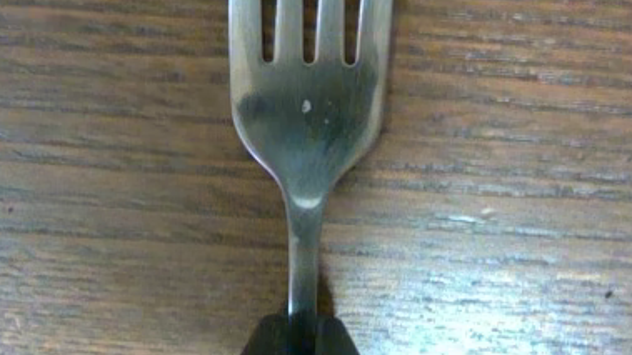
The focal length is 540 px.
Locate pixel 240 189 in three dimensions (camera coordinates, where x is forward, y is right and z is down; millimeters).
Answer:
(91, -13, 2)

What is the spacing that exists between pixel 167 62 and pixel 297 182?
0.093 feet

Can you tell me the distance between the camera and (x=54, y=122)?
8.7 cm

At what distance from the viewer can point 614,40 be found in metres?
0.085

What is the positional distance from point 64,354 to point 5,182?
3.4 centimetres

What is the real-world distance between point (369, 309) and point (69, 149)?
59mm

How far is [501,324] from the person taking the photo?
9.9cm

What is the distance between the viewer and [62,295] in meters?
0.096

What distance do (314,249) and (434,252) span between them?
0.021 m

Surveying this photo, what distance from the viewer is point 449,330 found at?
10.0 centimetres

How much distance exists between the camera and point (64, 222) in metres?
0.092

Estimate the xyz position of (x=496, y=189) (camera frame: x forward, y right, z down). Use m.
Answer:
(0.092, 0.030, 0.002)

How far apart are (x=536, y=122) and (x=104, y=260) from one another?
0.077 metres

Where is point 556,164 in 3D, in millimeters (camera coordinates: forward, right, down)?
(91, 40, -2)

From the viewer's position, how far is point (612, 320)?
100mm

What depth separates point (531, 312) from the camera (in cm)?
9.9

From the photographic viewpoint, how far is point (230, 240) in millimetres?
94
